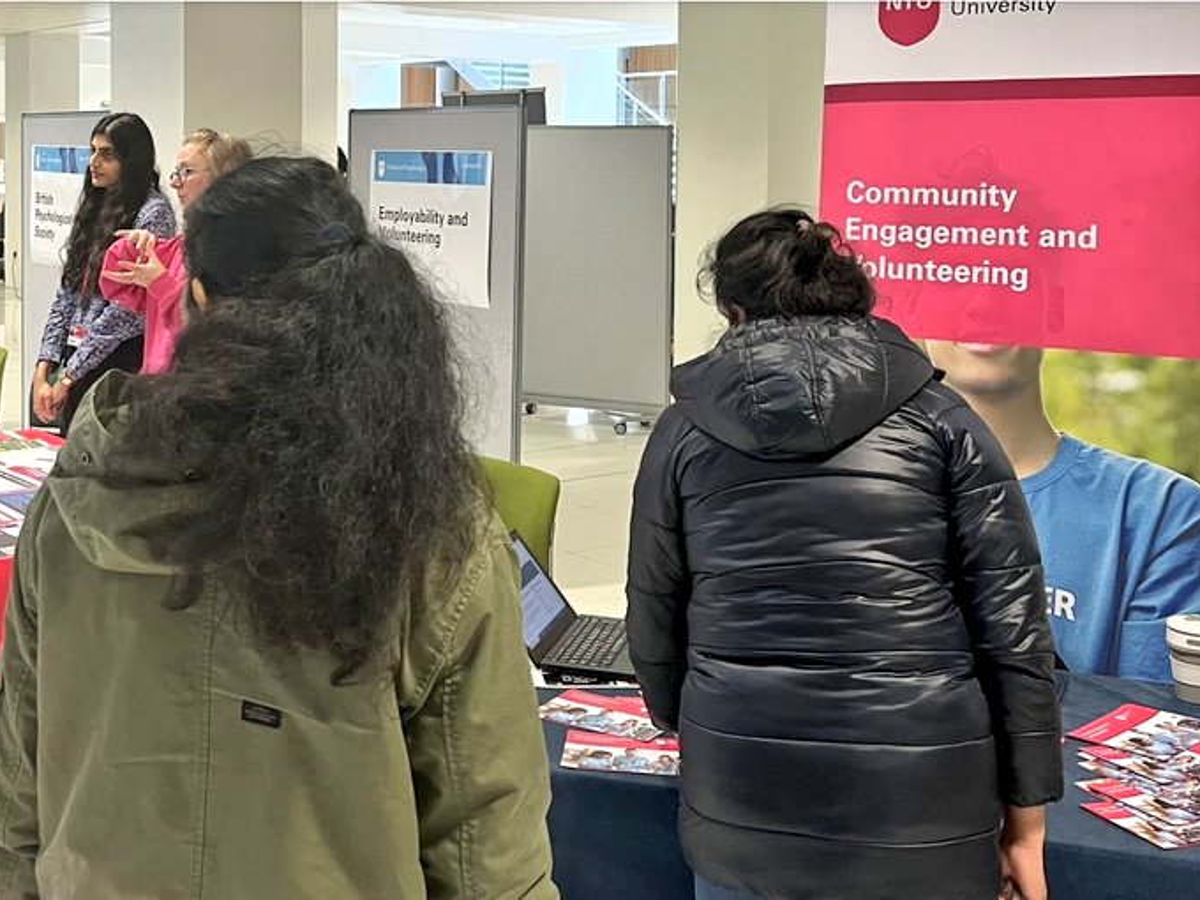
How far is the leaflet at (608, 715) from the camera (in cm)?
263.7
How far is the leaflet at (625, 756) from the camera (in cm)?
245.3
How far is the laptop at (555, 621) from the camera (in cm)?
303.1
